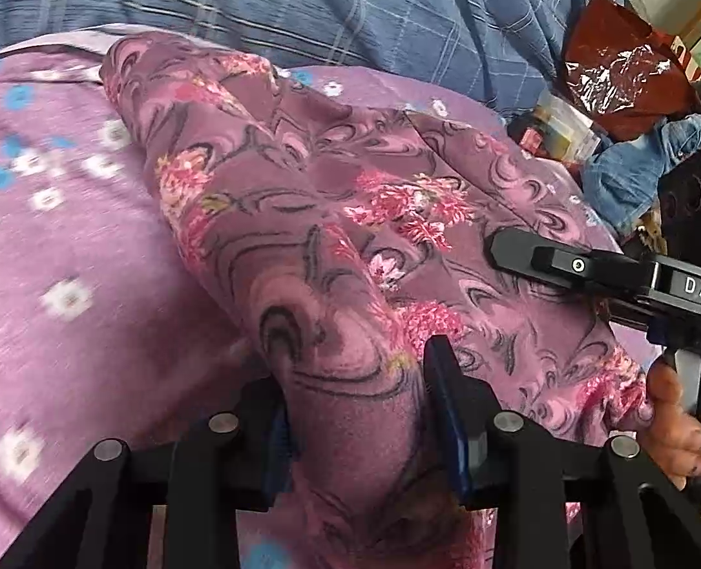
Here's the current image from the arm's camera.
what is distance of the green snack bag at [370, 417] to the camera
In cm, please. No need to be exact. not in the image
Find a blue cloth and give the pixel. [638, 170]
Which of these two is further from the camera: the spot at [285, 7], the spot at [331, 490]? spot at [285, 7]
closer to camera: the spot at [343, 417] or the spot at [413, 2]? spot at [343, 417]
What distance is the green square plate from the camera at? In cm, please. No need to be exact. not in view
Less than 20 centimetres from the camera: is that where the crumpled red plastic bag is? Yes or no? no
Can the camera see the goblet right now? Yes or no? no
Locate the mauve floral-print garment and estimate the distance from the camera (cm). [334, 235], 10 centimetres
